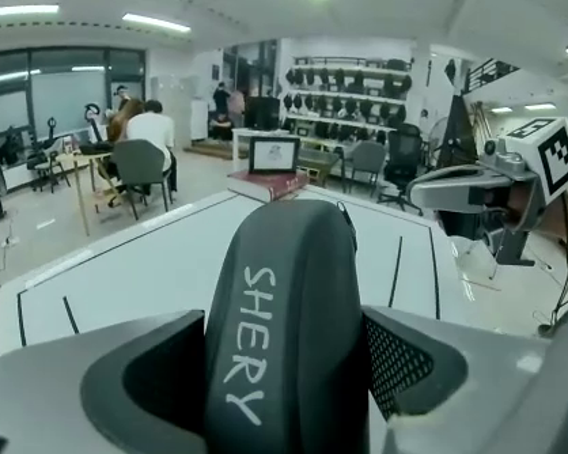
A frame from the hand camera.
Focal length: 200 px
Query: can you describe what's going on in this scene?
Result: a gripper is over a white table marked with black lines, with a small framed picture and a book toward the far end. behind it is a bright room with people gathered around a table on the left, some empty chairs, and shelves full of dark items at the back. part of another device with a black and white marker on it shows on the right.
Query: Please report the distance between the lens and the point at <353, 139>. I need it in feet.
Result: 9.8
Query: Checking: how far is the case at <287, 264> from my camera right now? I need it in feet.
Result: 0.3
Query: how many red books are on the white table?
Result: just one
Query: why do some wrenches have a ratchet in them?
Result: so you can keep turning a bolt by swinging the handle back and forth without taking the wrench off.
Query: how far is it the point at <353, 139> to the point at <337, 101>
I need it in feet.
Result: 2.2
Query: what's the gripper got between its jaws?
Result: a dark case with white lettering
